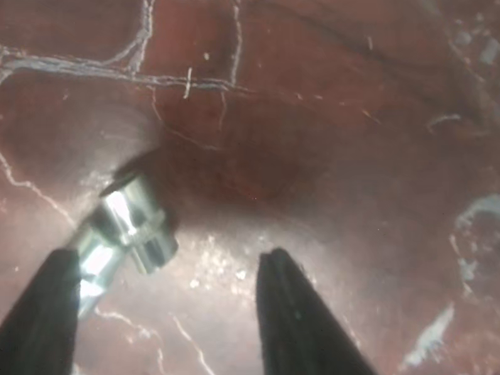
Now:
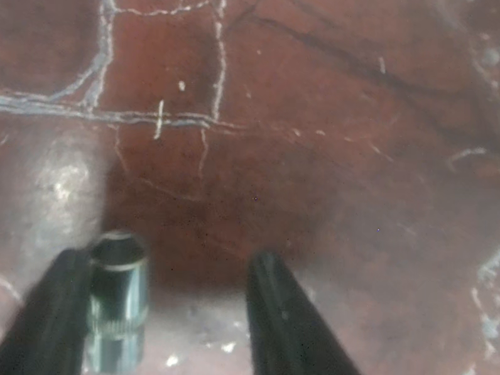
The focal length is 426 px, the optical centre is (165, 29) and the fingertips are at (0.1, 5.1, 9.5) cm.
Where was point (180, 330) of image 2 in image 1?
[202, 255]
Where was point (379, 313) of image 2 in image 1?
[369, 252]
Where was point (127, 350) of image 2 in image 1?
[164, 254]
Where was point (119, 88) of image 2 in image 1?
[156, 57]
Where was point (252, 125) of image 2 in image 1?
[262, 90]
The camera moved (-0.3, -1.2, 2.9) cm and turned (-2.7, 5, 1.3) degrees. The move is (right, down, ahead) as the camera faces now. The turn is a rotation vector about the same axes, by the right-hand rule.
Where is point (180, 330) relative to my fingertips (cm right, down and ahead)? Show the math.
Same point in image 1: (202, 255)
Lens distortion: small
With the camera's turn undone = (202, 255) rotated by (2.7, -5, -1.3) degrees = (169, 229)
Shift in y = 229 − 330 = -101 px
Pixels from centre = 229 − 29 = 200 px
Depth = (focal length × move down − pixels from centre × move ahead) ÷ shift = (426 × (-1.2) − 200 × 2.9) ÷ (-101) = (-511.2 − 580) ÷ (-101) = -1091.2 ÷ (-101) = 10.8 cm
Right of the camera ≈ 0.4 cm
Down from the camera ≈ 7.1 cm
Offset = (right, down, depth) − fingertips = (0.4, 7.1, 10.8) − (0.1, 5.1, 9.5) = (0.3, 2.0, 1.3) cm
If I closed now, would that point be between the fingertips? no
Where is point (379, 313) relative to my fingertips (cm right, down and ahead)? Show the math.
Same point in image 1: (369, 252)
Lens distortion: small
With the camera's turn undone = (369, 252) rotated by (2.7, -5, -1.3) degrees = (326, 216)
Shift in y = 216 − 313 = -97 px
Pixels from centre = 216 − 29 = 187 px
Depth = (focal length × move down − pixels from centre × move ahead) ÷ shift = (426 × (-1.2) − 187 × 2.9) ÷ (-97) = (-511.2 − 542.3) ÷ (-97) = -1053.5 ÷ (-97) = 10.9 cm
Right of the camera ≈ 5.6 cm
Down from the camera ≈ 6.8 cm
Offset = (right, down, depth) − fingertips = (5.6, 6.8, 10.9) − (0.1, 5.1, 9.5) = (5.5, 1.7, 1.4) cm
If I closed now, would that point be between the fingertips? no
